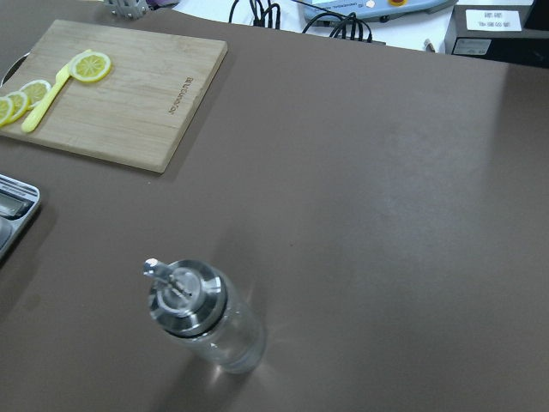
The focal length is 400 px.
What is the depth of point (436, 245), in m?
0.432
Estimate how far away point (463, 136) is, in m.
0.492
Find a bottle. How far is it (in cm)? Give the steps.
Pixel: (195, 302)
Edges: (174, 339), (231, 283)
Size in pixels = √((231 − 174)² + (339 − 283)²) = 80 px
Actual size ≈ 5.4 cm
Depth = focal length × actual size / size in pixels = 400 × 5.4 / 80 = 27.0 cm
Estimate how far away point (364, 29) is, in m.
0.690
